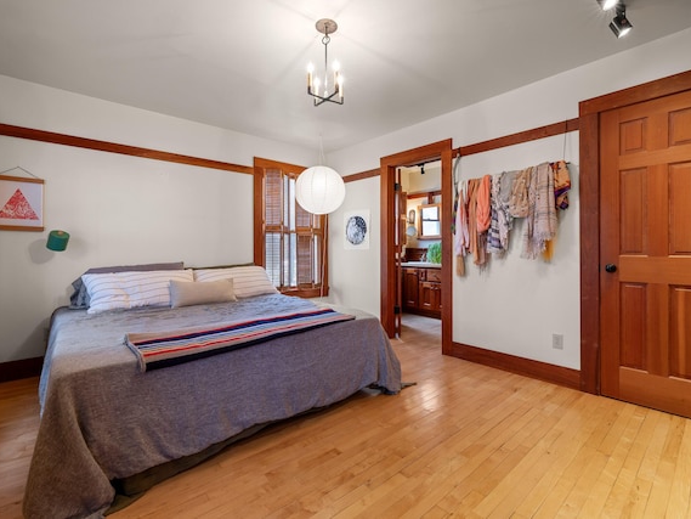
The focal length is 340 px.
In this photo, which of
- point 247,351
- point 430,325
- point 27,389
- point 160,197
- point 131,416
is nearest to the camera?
point 131,416

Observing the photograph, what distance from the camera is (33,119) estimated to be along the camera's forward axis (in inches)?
119

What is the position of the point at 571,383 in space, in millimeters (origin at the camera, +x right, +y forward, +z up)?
(1836, 2793, -1008)

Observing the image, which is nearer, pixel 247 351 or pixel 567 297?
pixel 247 351

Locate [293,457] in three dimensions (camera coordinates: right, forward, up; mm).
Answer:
(-288, 1883, -1091)

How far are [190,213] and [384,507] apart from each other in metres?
3.48

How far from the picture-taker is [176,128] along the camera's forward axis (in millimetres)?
3785

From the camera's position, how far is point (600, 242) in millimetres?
2648

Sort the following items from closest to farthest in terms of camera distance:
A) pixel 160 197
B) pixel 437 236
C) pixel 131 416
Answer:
pixel 131 416 < pixel 160 197 < pixel 437 236

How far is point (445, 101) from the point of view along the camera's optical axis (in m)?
3.38

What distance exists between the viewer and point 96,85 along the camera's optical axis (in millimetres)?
3047

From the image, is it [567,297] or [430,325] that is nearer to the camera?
[567,297]

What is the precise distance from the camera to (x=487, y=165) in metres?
3.32

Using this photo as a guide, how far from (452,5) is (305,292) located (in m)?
3.62

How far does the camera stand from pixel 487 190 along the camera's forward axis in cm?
320

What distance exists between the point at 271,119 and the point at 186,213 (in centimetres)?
143

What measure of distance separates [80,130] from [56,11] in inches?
54.8

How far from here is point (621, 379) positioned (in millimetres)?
2566

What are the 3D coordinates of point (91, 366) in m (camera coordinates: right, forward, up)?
(-1.15, 1.55, -0.49)

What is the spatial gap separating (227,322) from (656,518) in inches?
91.3

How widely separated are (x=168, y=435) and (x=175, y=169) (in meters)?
2.99

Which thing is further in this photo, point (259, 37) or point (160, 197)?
point (160, 197)

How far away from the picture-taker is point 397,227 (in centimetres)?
441
